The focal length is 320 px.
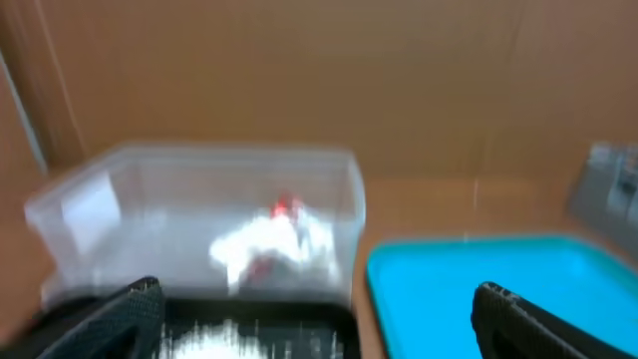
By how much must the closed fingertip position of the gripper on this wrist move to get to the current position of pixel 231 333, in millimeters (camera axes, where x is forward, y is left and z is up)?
(201, 80, -107)

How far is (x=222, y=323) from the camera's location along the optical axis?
0.303 metres

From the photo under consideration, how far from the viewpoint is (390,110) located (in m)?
0.584

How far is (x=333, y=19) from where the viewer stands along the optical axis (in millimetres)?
520

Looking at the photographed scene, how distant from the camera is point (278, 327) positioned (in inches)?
11.96

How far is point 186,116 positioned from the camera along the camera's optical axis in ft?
1.912

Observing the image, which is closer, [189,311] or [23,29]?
[189,311]

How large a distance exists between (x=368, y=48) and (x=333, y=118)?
0.131 meters

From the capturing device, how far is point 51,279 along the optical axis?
0.344m

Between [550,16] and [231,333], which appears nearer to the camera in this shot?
[231,333]

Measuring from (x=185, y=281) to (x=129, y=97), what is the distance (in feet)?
1.283

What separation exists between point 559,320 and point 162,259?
36.4 centimetres

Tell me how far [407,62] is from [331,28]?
140 millimetres

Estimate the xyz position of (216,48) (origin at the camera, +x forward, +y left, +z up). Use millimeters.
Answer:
(536, 172, 220)

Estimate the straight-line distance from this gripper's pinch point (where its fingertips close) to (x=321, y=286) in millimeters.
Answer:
262

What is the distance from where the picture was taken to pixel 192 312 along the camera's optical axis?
0.300m

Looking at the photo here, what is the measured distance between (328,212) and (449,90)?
0.315 meters

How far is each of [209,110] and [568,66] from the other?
63.6 centimetres

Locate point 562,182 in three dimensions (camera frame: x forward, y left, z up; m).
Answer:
(0.627, -0.474, -0.005)

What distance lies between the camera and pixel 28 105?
57.0 centimetres

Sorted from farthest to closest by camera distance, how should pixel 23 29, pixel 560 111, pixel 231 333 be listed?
pixel 560 111 > pixel 23 29 > pixel 231 333

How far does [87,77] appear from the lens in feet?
1.815

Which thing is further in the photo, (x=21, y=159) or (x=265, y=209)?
(x=21, y=159)

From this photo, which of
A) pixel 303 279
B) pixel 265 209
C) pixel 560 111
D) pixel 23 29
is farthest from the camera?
pixel 560 111

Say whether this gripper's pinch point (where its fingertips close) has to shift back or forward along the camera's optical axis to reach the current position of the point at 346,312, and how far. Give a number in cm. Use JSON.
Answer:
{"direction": "forward", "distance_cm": 19.2}

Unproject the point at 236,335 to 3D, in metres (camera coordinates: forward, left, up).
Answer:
(0.295, 0.077, -0.142)

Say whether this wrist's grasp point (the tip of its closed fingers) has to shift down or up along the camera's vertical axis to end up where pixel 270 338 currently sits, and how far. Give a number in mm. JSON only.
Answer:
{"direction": "down", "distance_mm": 110}
